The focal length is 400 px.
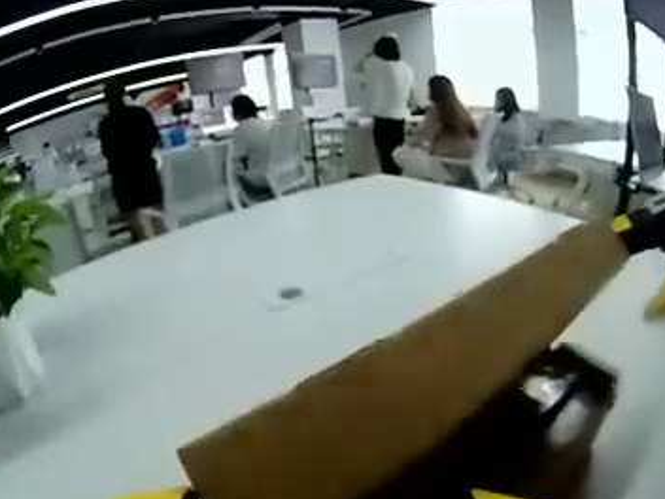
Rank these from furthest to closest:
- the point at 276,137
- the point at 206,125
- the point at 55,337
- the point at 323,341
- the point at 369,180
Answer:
the point at 206,125 > the point at 276,137 > the point at 369,180 > the point at 55,337 > the point at 323,341

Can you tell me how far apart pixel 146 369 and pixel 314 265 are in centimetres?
34.9

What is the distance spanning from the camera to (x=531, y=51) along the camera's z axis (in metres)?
3.881

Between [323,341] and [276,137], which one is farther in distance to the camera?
[276,137]

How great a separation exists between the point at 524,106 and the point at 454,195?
401.9 centimetres

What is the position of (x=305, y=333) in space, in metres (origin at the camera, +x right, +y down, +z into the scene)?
(-0.036, 0.110, 0.516)

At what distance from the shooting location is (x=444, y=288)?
1.933 ft

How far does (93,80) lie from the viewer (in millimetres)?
5231

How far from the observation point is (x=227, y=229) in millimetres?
994

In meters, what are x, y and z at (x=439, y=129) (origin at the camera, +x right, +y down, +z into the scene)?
(0.714, -0.828, 2.565)

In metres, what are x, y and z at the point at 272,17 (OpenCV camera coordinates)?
(-0.896, -3.613, 5.385)

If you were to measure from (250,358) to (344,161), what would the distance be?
4.446m

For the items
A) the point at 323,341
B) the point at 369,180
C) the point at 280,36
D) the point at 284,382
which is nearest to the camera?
the point at 284,382

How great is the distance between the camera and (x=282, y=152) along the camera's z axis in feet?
9.205

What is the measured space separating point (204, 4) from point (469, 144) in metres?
3.944

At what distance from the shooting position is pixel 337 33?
5486 millimetres

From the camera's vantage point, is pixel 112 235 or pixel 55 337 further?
pixel 112 235

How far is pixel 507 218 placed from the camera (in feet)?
2.865

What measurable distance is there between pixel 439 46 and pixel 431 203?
482.0 cm

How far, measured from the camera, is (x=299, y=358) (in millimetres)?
468

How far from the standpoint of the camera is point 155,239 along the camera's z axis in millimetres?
1016

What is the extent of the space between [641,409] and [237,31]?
704.9 cm

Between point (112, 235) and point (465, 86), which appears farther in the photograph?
point (465, 86)
